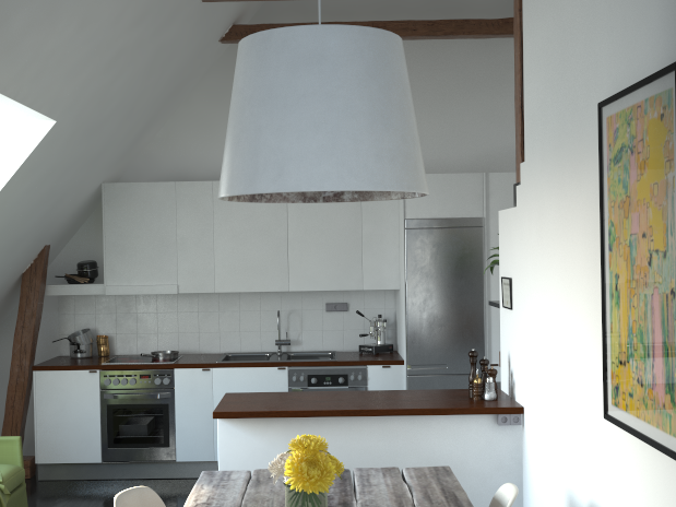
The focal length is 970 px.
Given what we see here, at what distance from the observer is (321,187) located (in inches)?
113

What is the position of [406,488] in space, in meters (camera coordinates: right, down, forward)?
(0.28, 0.97, 4.00)

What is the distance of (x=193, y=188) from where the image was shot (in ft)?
25.6

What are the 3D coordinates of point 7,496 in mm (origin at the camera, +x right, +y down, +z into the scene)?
(-1997, 1467, 5751)

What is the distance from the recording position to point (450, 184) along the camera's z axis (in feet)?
24.8

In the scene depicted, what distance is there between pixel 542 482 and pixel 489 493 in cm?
52

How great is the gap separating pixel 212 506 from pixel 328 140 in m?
1.65

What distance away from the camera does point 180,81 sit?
7.71 metres

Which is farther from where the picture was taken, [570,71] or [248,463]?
[248,463]

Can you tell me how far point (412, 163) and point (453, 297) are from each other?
4591 mm

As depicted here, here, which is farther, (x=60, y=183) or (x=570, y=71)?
(x=60, y=183)

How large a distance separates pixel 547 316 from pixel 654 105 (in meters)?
1.77

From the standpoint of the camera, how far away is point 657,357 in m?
3.08

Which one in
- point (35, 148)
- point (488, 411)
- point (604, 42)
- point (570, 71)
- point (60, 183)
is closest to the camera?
point (604, 42)

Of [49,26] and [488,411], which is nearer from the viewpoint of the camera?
[49,26]

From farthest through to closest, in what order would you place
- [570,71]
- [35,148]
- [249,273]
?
[249,273] → [35,148] → [570,71]

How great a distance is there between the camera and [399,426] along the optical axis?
208 inches

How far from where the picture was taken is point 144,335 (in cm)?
827

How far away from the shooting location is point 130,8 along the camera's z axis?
5523 mm

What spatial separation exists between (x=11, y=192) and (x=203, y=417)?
2.47 m

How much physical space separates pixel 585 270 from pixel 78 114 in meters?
3.48

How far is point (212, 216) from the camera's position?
7.82 m

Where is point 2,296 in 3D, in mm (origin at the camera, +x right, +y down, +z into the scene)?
(-2669, 343, 7617)
